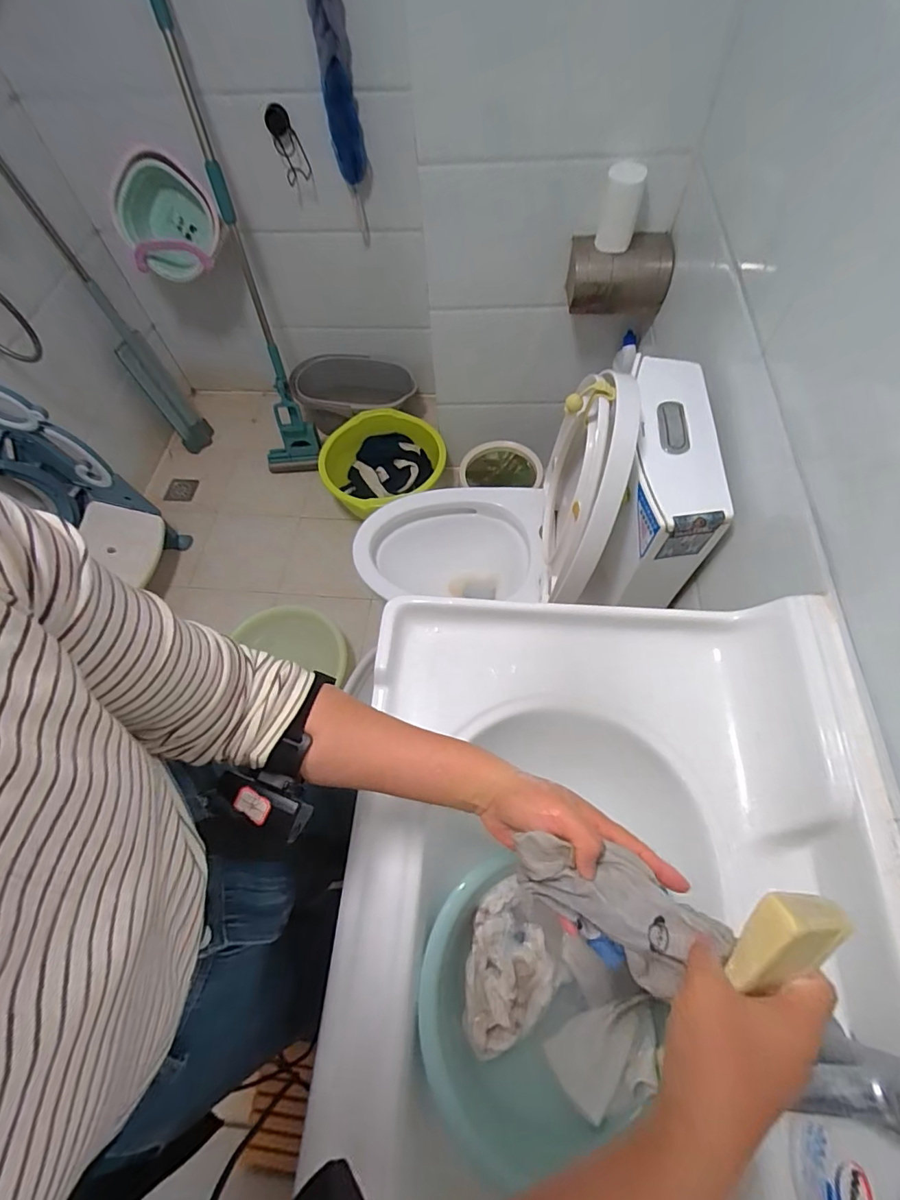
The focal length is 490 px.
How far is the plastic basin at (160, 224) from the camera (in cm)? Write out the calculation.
Edges: (165, 155), (165, 280)
True size ~ 33.8 cm
Size in pixels = 280 - 155 = 125 px
Distance from the camera = focal length * true size / size in pixels = 490 * 33.8 / 125 = 132.5 cm
